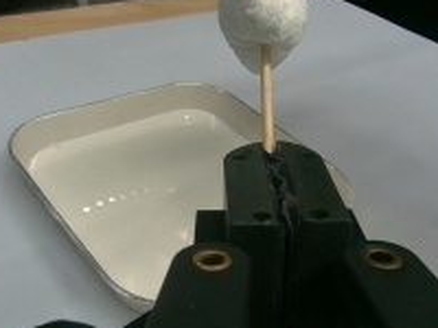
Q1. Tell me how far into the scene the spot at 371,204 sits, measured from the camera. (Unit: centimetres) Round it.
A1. 29 cm

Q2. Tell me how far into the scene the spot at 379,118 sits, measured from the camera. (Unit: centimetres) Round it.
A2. 38 cm

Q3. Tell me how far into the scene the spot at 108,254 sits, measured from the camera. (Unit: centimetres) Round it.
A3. 22 cm

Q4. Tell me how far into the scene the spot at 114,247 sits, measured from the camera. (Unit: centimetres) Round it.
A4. 23 cm

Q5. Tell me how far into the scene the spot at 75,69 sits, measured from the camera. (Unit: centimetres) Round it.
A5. 36 cm

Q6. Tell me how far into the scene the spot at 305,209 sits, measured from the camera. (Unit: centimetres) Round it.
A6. 8 cm

